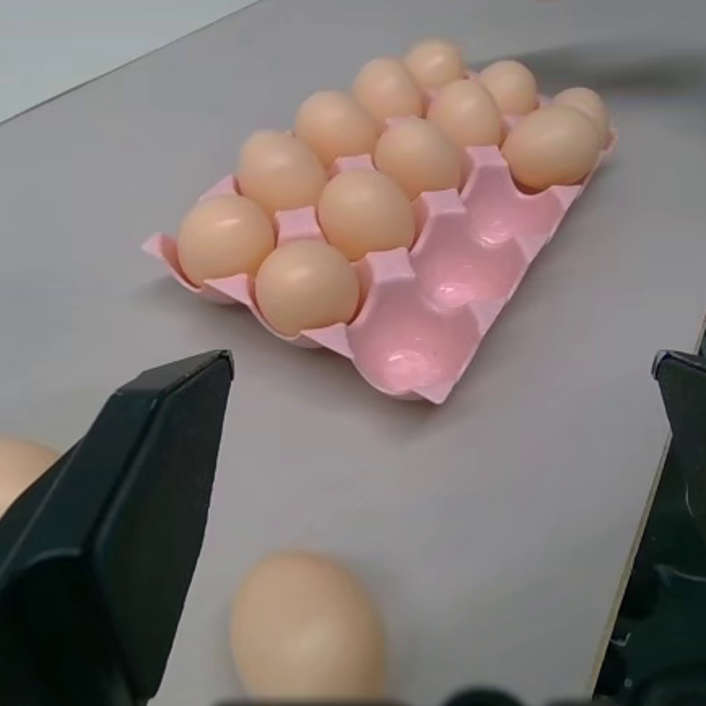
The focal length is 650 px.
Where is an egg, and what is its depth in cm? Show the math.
Pixel: (306, 627)
Endpoints: (230, 626), (383, 626)
Size in pixels = 383 - 230 = 153 px
True size ≈ 3.7 cm
Depth = focal length * true size / size in pixels = 650 * 3.7 / 153 = 15.7 cm
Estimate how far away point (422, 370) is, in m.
0.23
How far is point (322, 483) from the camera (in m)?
0.21
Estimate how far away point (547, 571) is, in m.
0.20
